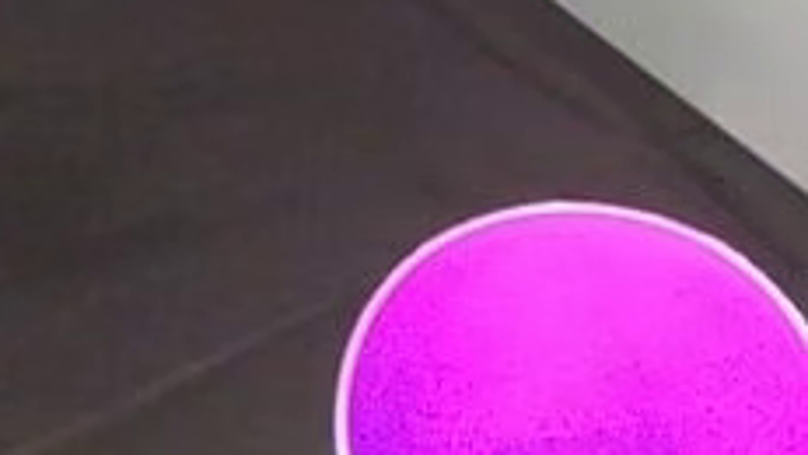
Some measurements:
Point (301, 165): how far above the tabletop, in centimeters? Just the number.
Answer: 0.0
